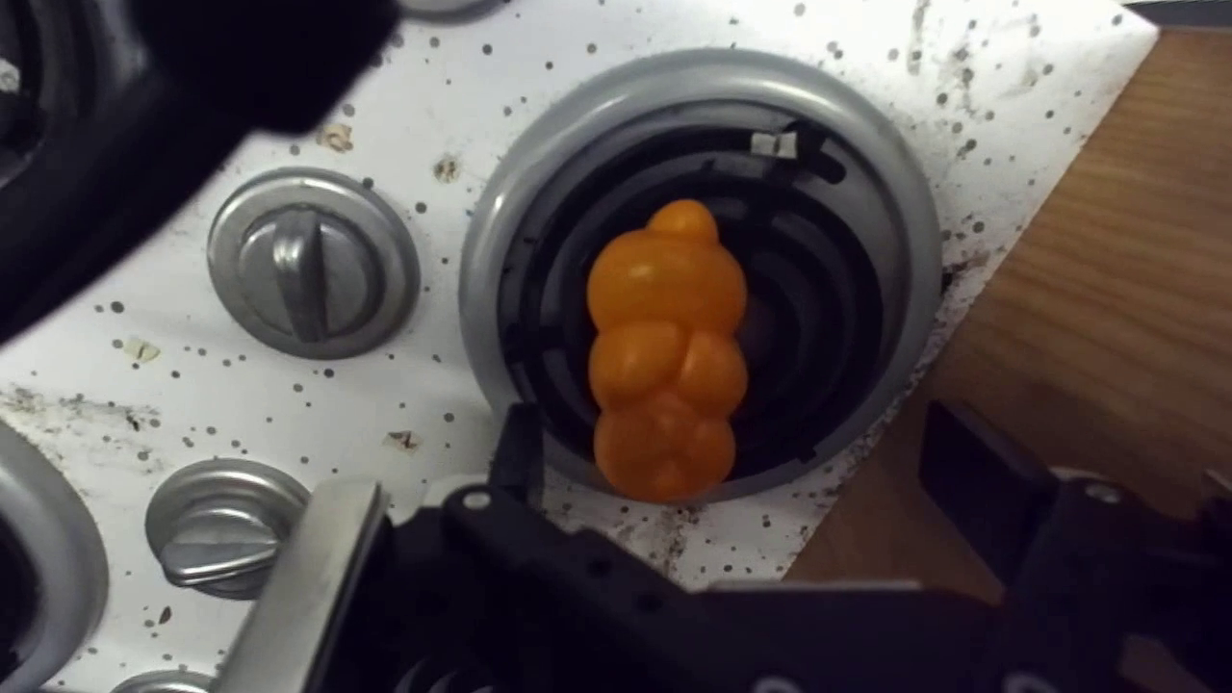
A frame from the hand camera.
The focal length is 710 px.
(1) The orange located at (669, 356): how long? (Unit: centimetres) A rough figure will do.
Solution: It's 7 centimetres long.
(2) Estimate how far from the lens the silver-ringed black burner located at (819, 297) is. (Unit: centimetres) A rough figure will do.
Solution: That's 19 centimetres.
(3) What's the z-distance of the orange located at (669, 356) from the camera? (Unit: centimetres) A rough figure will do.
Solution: Its depth is about 17 centimetres.
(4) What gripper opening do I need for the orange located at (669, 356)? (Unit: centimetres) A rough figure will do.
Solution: Somewhere near 4 centimetres.
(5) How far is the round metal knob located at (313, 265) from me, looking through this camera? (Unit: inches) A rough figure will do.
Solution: Looks like 7 inches.
